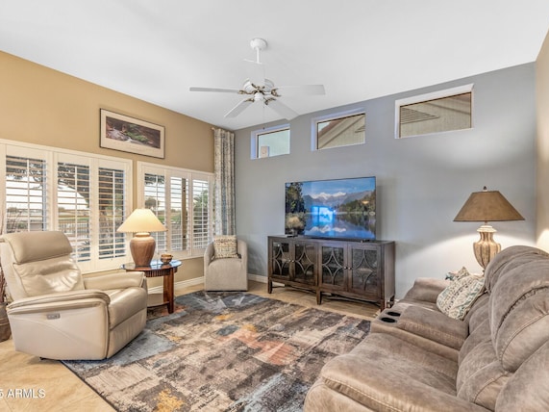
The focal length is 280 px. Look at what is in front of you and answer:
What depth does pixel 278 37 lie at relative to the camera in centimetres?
262

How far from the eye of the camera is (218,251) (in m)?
4.63

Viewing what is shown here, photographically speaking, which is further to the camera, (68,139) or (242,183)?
(242,183)

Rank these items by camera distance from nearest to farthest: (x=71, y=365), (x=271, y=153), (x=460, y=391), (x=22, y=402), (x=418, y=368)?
(x=460, y=391), (x=418, y=368), (x=22, y=402), (x=71, y=365), (x=271, y=153)

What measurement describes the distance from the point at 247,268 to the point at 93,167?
271cm

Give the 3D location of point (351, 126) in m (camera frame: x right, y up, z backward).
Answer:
(1.18, 1.22, -4.29)

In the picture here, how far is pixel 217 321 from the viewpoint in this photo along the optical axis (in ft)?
10.6

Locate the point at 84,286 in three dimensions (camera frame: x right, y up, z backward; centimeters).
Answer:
(-193, -82, -294)

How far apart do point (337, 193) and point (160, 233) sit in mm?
2754

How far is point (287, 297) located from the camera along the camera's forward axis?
13.6 ft

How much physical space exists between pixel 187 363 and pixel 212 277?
2.05 meters

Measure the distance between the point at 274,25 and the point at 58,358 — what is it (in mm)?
3310

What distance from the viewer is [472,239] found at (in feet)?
10.6

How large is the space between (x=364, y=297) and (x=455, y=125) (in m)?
2.43

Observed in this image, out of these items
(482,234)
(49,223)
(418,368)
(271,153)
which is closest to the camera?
(418,368)

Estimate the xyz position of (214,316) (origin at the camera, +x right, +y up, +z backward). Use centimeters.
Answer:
(-71, -131, -340)

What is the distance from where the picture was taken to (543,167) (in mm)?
2549

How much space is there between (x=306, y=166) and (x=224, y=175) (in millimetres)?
1616

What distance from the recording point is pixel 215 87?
12.1 ft

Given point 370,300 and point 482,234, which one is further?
point 370,300

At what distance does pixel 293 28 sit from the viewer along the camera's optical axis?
8.19 feet

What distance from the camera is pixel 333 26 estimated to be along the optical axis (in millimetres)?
2465

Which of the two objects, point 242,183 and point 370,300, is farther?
point 242,183
